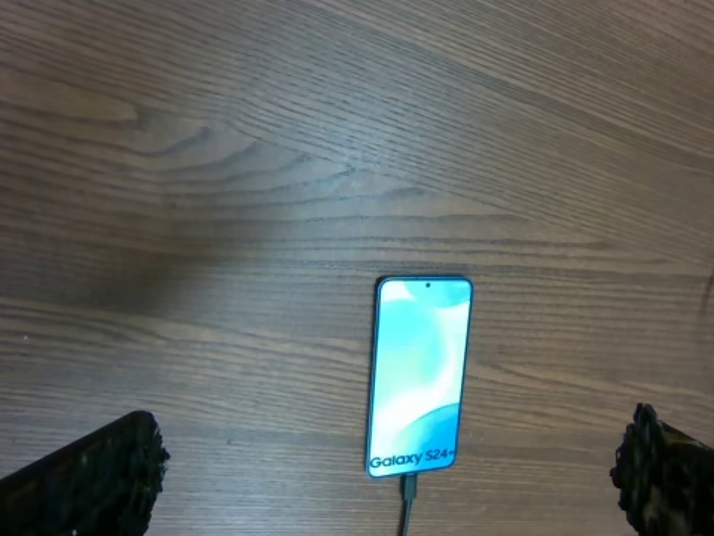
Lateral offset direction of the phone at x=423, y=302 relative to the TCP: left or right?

right

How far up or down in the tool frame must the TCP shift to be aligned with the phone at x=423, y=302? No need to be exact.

down by 4 inches

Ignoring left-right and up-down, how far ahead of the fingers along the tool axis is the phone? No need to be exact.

9 inches

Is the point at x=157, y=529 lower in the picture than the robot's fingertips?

yes

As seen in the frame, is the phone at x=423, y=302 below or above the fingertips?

above

